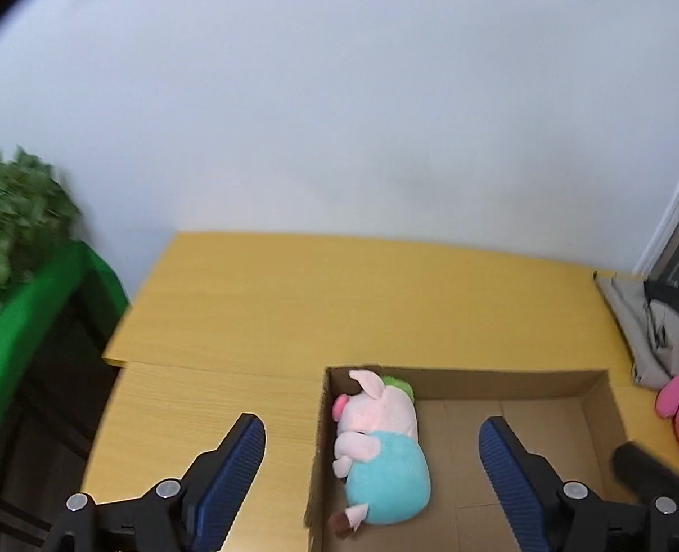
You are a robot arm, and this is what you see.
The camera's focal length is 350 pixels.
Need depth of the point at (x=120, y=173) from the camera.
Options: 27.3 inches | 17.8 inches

27.3 inches

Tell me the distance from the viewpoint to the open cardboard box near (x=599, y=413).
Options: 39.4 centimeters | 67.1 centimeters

39.4 centimeters

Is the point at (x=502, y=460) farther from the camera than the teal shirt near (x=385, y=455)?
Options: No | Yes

No

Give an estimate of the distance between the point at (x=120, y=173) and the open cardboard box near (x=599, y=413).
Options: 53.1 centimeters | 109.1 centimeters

109.1 centimeters

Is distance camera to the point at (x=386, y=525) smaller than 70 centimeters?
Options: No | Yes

Yes

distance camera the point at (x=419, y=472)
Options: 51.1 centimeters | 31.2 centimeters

31.2 centimeters

